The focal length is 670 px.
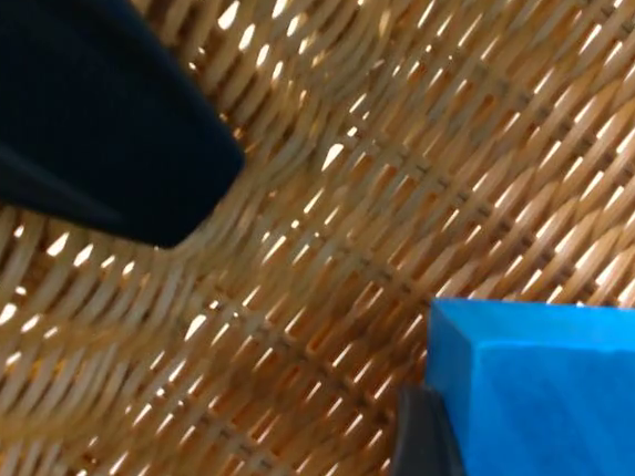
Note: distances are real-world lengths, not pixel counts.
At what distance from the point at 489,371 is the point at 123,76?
64 mm

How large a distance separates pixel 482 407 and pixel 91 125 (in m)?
0.07

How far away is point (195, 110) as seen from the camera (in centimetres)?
10.2

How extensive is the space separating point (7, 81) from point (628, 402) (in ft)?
0.30

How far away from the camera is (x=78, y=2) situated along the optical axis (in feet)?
0.28

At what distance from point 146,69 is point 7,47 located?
0.70 inches

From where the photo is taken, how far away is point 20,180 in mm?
91

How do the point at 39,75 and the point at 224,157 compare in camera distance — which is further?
the point at 224,157

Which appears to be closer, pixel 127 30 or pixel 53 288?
pixel 127 30

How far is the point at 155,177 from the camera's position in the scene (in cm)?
10.3

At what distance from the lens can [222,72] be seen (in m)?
0.12

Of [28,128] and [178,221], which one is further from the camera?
[178,221]

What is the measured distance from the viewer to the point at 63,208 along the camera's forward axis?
0.10 metres

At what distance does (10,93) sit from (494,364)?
0.07 meters

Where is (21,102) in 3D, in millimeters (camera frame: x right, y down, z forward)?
(-38, -17, 87)

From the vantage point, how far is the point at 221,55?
0.12 meters

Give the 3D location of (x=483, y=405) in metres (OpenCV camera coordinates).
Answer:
(0.022, 0.023, 0.091)

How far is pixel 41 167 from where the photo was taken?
3.60 inches

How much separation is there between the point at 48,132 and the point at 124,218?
18 millimetres

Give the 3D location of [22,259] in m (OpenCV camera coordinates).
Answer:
(-0.050, 0.004, 0.117)

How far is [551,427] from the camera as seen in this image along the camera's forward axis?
90 millimetres
